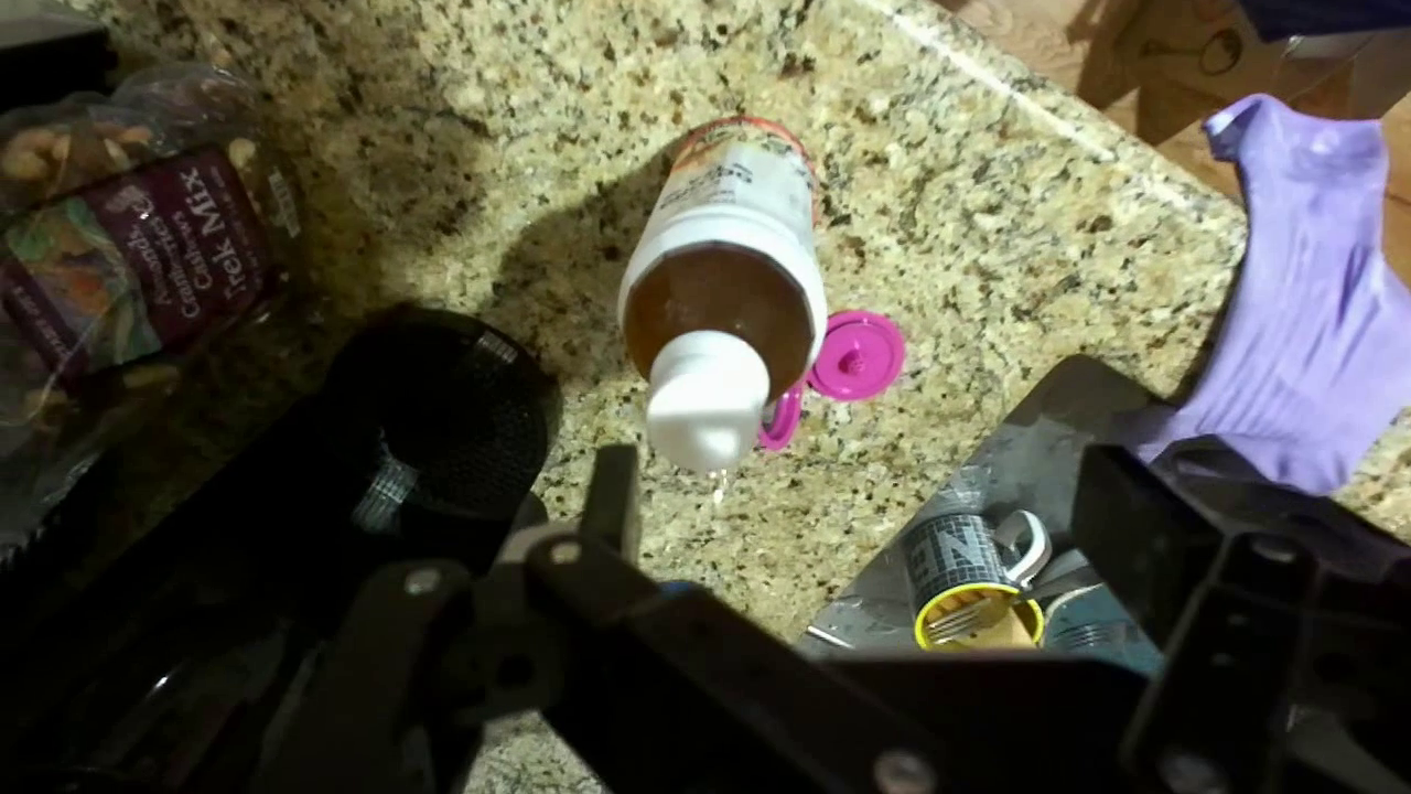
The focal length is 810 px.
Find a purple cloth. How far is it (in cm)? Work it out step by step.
Position in the image: (1322, 286)
Edges: (1252, 468), (1331, 120)
Size in the image = √((1331 − 1252)² + (468 − 120)²) = 357 px
Physical size ≈ 18.0 cm
Depth = focal length × physical size ÷ size in the image = 810 × 18.0 ÷ 357 = 40.8 cm
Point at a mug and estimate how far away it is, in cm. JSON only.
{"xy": [970, 575], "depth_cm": 60.9}
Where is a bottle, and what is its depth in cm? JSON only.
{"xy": [722, 266], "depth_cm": 21.8}
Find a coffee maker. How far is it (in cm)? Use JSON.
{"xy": [440, 407], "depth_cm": 42.0}
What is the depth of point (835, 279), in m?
0.40
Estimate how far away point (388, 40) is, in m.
0.36
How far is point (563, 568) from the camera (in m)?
0.11
